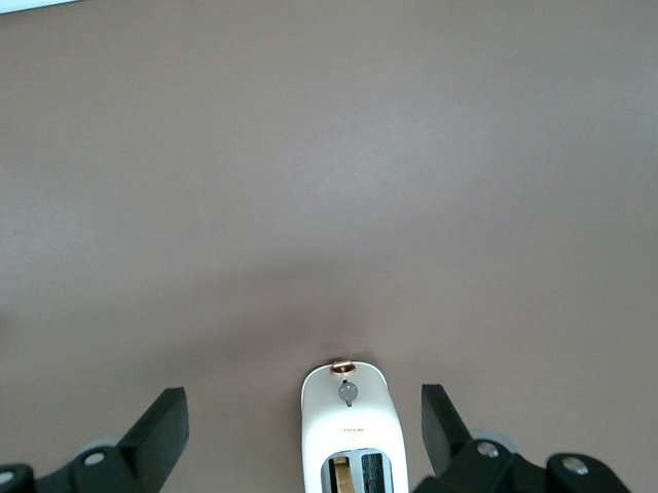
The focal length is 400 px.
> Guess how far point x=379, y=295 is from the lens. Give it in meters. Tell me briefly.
Roughly 0.629 m from the viewpoint.
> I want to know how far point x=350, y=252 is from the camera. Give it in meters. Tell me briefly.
0.620 m.
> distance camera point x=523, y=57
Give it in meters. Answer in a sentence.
The camera is 0.591 m from point x=523, y=57.
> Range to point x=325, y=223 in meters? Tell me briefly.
Roughly 0.614 m.
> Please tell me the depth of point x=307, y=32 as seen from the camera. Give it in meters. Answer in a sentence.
I'd estimate 0.581 m.
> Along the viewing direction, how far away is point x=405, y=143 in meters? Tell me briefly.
Estimated at 0.603 m.
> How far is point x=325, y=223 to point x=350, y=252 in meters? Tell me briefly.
Straight line: 0.059 m.
